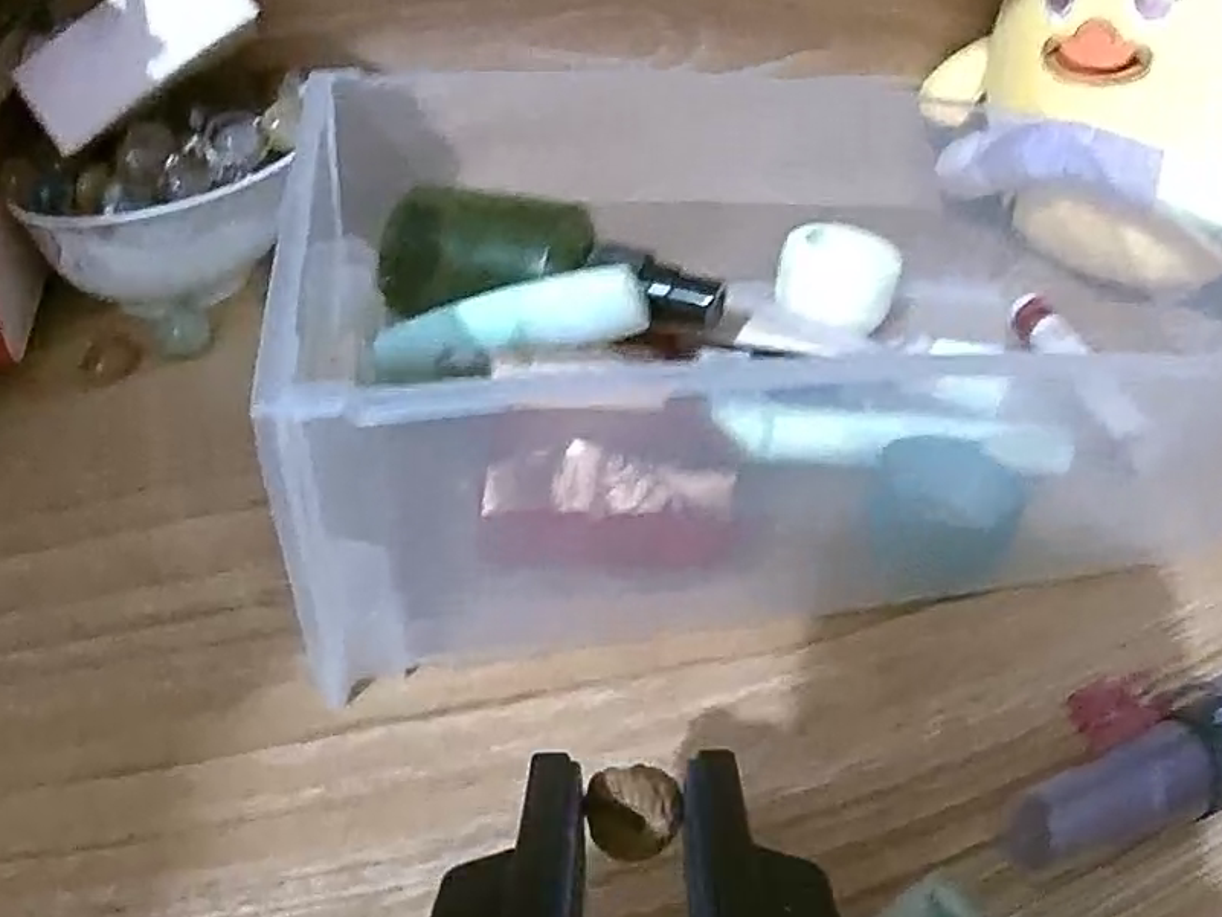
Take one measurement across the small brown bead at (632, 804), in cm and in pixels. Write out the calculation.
Actual size ≈ 1.4 cm
Edge pixels: (627, 764), (640, 863)
Size in pixels = √((640 - 627)² + (863 - 764)²) = 100 px
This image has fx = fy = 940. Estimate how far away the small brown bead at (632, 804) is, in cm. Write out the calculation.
Distance from the camera = focal length × actual size / size in pixels = 940 × 1.4 / 100 = 13.2 cm
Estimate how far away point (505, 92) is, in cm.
25.1
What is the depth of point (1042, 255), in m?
0.317
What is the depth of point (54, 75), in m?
0.209
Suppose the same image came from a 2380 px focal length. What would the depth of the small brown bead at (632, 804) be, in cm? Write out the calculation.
Distance from the camera = focal length × actual size / size in pixels = 2380 × 1.4 / 100 = 33.3 cm
